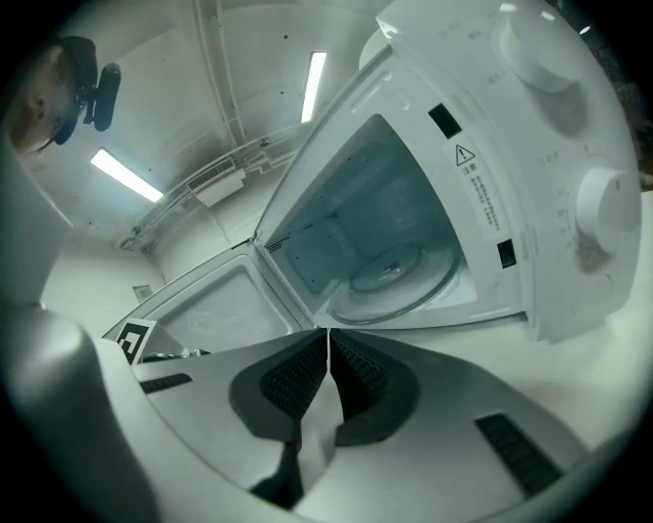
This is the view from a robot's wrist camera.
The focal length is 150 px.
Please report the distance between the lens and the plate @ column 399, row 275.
24.8 cm
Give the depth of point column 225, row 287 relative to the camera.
24.6 cm
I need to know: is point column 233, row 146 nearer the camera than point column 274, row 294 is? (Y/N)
N
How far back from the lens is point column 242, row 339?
23.5 cm
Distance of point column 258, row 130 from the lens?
236.5 cm
